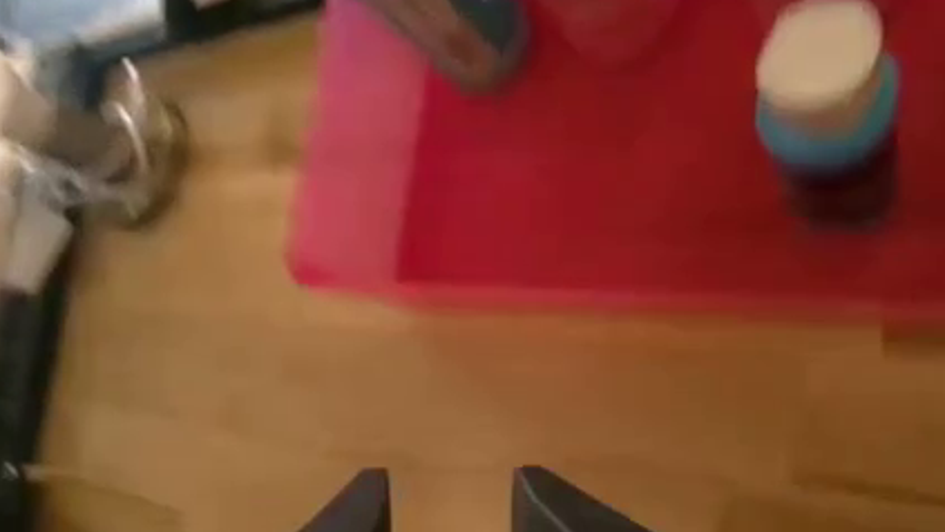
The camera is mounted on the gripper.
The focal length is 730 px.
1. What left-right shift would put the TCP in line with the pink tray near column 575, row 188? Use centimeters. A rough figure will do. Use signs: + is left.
-7
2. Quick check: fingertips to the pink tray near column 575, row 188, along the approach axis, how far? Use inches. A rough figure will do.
9
